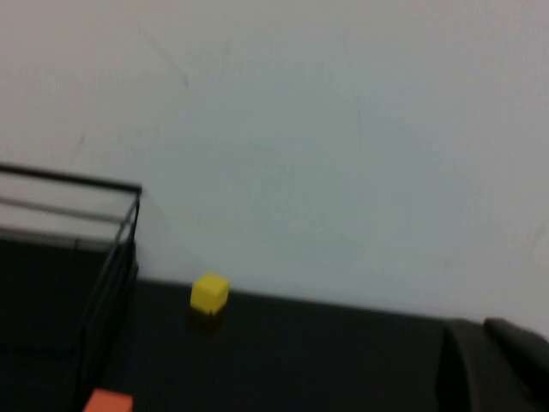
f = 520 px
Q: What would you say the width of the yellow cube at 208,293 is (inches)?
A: 2.0
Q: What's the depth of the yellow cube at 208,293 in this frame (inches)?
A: 26.0
